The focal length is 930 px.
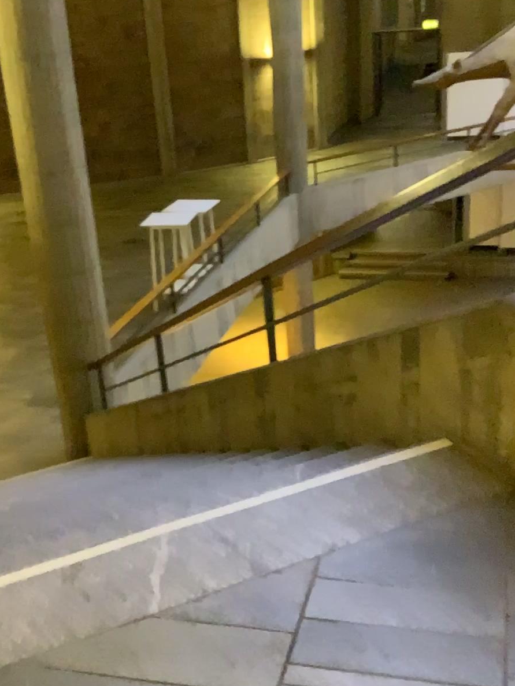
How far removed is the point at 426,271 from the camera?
121 inches

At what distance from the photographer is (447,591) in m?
2.19

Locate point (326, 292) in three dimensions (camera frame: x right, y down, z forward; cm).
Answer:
(27, -20, 368)

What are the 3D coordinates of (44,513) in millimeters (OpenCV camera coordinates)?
(-820, 657, 3564)

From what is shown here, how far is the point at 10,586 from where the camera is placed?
231 centimetres

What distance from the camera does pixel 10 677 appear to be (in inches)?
79.3

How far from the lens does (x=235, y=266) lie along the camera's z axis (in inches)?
163

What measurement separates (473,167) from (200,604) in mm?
1470

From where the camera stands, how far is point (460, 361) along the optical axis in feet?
9.09

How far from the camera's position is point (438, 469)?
2718 millimetres

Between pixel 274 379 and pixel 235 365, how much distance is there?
1.71ft

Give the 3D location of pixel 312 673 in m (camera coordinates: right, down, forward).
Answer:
(0.12, 0.70, 1.96)

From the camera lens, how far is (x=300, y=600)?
220cm

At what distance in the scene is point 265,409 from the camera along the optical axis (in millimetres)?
4157
